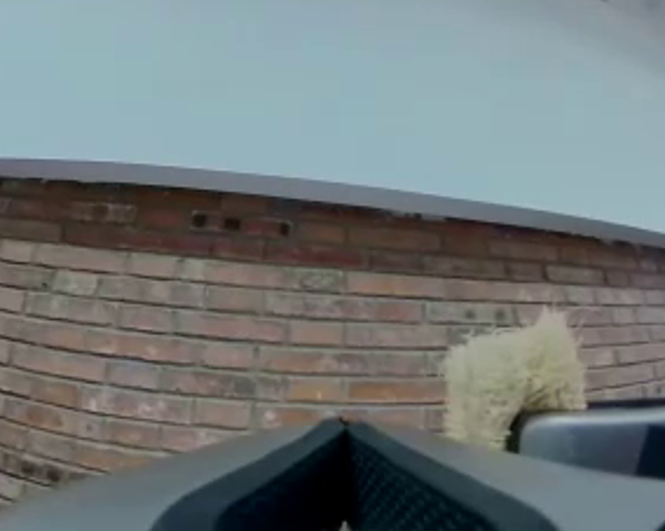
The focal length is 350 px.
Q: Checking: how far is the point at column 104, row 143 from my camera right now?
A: 657 millimeters
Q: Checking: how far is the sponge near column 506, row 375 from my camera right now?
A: 122 millimeters
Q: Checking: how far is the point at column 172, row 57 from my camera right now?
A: 745 millimeters
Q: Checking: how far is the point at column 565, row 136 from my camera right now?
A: 877 millimeters
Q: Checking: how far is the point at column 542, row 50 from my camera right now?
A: 998 millimeters
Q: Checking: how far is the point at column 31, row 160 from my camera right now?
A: 629 millimeters
